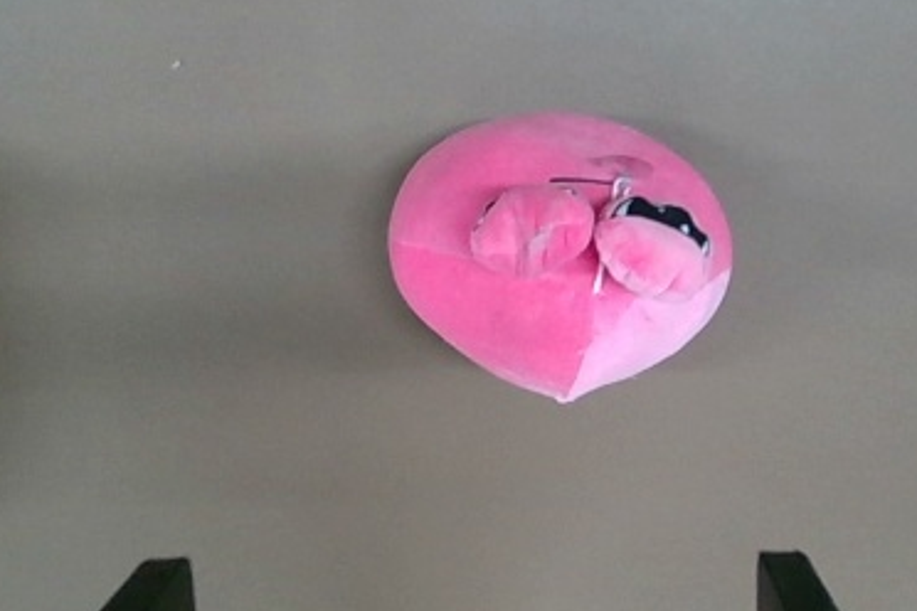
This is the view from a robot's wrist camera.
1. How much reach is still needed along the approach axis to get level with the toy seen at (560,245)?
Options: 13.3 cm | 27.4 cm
27.4 cm
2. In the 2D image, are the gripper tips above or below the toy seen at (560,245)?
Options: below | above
below
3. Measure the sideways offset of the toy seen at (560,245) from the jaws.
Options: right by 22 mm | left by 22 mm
right by 22 mm
